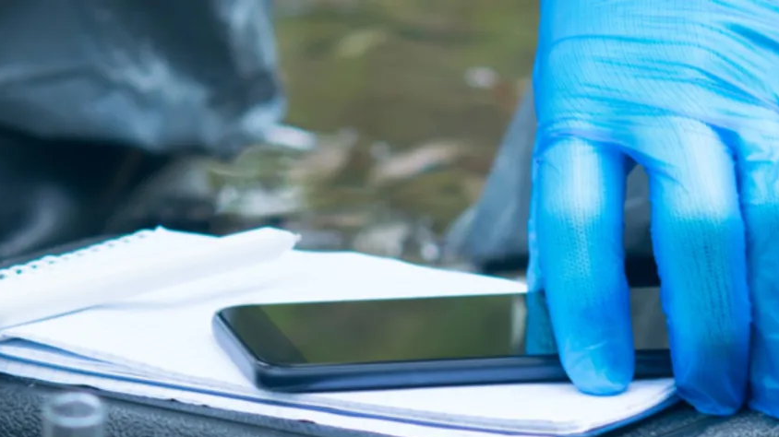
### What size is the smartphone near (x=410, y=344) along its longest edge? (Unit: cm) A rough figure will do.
13 cm

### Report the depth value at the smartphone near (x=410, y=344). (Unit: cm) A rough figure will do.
78 cm

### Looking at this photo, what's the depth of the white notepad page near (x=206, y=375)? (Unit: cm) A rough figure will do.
76 cm

